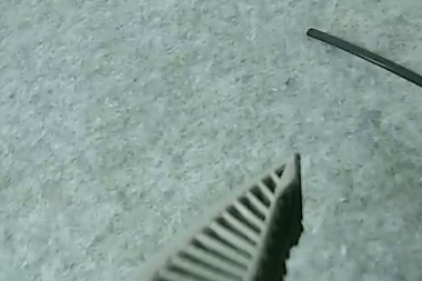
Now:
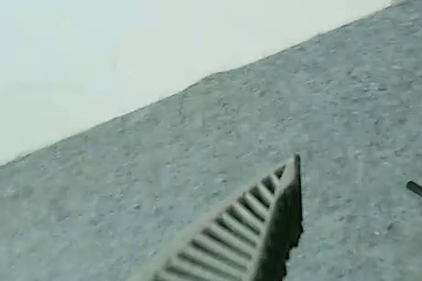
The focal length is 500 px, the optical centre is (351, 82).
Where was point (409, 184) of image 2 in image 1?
[309, 32]
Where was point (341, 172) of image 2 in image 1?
[234, 31]
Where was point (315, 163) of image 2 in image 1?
[205, 25]
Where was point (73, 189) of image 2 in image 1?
out of view
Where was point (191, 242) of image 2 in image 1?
on the gripper
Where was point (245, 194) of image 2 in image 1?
on the gripper
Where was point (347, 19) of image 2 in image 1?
out of view
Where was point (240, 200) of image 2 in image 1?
on the gripper
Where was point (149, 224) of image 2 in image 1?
[28, 111]
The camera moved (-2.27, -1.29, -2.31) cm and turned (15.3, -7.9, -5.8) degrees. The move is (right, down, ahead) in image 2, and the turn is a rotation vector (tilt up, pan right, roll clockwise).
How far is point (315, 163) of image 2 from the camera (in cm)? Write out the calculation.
In image 1: (205, 25)
Lens distortion: small
With the camera's turn undone = (205, 25) rotated by (-15.3, 7.9, 5.8) degrees = (277, 148)
Disparity in x = 277 - 315 = -38 px
Pixels from centre = 277 - 351 = -74 px
Depth = (focal length · move right - pixels from centre · move ahead) / disparity = (500 · (-2.27) - (-74) · (-2.31)) / (-38) = (-1135 - 170.94) / (-38) = -1305.94 / (-38) = 34.4 cm
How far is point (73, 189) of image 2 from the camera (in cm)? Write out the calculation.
In image 1: out of view, so can't triangulate
Depth by eye ≈ 40.5 cm
